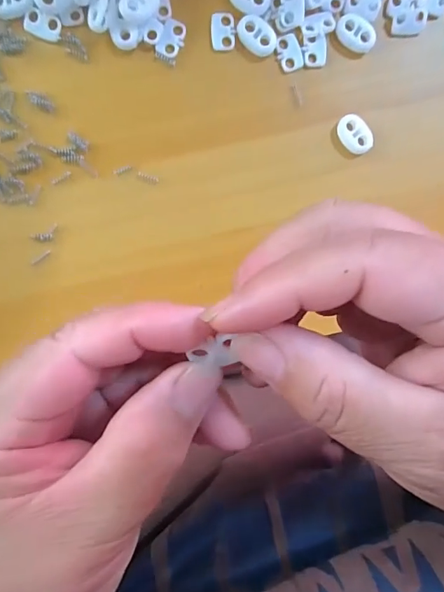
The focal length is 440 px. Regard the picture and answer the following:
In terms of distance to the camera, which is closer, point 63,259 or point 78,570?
point 78,570

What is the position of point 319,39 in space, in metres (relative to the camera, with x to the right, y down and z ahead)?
(0.052, -0.138, 0.234)

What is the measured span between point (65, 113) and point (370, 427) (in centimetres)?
21.4

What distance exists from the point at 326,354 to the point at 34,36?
223 millimetres

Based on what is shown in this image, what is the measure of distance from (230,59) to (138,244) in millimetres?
111

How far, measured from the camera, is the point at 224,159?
240 millimetres

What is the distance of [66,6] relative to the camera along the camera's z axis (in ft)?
0.720

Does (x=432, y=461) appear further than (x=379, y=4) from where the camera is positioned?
No

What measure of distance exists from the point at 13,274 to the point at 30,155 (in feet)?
0.212

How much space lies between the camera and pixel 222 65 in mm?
234

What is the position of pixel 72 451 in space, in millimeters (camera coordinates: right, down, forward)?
(-43, 45, 126)

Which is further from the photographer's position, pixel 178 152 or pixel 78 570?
pixel 178 152

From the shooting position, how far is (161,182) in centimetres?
23.8

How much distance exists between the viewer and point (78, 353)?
4.50 inches

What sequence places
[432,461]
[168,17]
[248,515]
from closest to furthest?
1. [432,461]
2. [248,515]
3. [168,17]

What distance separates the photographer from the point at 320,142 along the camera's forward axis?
0.796 feet

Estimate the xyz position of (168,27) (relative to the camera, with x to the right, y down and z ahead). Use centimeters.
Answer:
(-2.8, -14.0, 22.7)

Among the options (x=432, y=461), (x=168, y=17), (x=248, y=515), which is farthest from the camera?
(x=168, y=17)

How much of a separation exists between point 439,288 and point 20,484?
0.383 feet

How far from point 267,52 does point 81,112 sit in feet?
0.342

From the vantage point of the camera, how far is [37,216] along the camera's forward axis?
0.236 m

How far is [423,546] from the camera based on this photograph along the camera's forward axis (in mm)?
162

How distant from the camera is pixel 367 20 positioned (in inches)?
9.12
